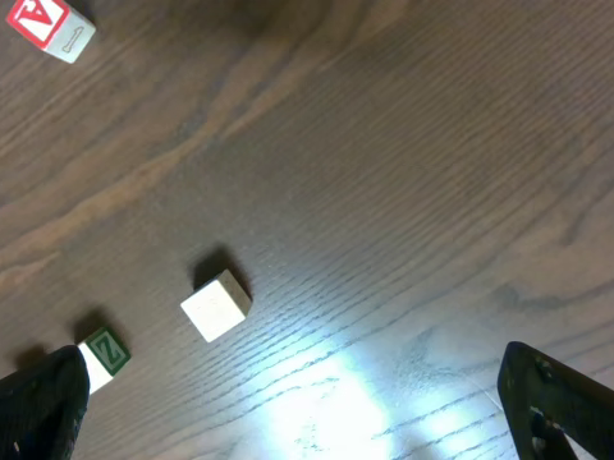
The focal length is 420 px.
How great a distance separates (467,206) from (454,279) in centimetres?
4.9

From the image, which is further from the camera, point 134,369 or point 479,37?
point 134,369

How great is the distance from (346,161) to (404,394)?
0.164 m

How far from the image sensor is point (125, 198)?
27.6 cm

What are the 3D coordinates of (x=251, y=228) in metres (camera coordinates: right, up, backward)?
(-0.038, 0.001, -0.277)

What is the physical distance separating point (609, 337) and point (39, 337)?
0.394 meters

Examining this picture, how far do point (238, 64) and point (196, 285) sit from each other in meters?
0.150

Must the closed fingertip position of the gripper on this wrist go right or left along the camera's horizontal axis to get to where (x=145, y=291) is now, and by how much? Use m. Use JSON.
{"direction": "left", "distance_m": 0.108}

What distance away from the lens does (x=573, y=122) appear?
26.7cm

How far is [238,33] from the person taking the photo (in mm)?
263

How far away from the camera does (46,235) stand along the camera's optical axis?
0.917 ft

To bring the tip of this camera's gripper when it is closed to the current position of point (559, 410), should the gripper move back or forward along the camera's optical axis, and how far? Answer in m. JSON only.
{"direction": "back", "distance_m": 0.017}

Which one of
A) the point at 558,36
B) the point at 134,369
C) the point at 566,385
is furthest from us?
the point at 134,369

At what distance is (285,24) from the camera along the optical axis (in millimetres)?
262

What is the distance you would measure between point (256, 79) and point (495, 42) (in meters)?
0.151

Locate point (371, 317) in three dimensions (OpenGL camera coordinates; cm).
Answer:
(4.3, -5.9, -28.3)

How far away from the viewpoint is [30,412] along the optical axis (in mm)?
73

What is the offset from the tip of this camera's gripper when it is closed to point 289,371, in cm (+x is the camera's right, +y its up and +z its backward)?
(-0.7, -6.4, -19.4)

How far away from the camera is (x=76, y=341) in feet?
0.944

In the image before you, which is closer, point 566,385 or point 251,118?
point 566,385

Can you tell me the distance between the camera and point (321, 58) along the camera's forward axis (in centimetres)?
26.4

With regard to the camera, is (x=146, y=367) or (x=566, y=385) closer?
(x=566, y=385)

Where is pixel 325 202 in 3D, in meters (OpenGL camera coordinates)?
(0.012, 0.018, -0.275)

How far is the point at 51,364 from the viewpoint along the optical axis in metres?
0.081

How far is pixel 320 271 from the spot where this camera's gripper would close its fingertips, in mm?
186

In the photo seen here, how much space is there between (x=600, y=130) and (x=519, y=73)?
62mm

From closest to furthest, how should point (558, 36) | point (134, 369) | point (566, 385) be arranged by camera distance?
point (566, 385)
point (558, 36)
point (134, 369)
